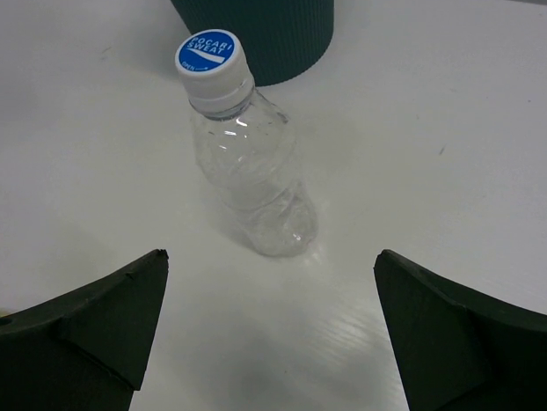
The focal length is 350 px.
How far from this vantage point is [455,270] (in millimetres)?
282

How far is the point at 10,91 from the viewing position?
0.511 metres

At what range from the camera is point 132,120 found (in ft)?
1.419

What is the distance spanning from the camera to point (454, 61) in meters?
0.367

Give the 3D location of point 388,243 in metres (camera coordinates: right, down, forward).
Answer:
(0.101, 0.033, 0.303)

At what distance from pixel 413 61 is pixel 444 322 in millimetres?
363

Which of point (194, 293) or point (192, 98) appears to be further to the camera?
point (194, 293)

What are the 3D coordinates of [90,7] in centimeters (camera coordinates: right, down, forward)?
(-29.5, -31.9, 55.8)

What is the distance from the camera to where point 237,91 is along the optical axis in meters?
0.154

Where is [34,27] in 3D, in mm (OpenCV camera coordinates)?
(-390, -290, 567)

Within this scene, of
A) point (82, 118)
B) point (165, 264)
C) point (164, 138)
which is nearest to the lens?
point (165, 264)

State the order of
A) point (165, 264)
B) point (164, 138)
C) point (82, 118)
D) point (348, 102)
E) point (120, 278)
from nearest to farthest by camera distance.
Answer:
point (120, 278) < point (165, 264) < point (348, 102) < point (164, 138) < point (82, 118)

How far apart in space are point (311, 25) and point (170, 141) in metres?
0.201

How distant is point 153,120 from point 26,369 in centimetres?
39.7

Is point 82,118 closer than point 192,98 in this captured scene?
No

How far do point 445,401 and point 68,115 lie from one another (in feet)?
1.706

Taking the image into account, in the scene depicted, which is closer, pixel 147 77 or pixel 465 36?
pixel 465 36

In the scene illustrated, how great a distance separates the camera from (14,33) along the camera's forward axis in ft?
1.878

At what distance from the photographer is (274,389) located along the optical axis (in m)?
0.274

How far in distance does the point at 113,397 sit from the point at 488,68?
1.381 feet

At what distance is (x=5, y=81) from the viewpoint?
52.3 centimetres

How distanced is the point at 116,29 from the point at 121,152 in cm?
23.3

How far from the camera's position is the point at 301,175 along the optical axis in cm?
35.0
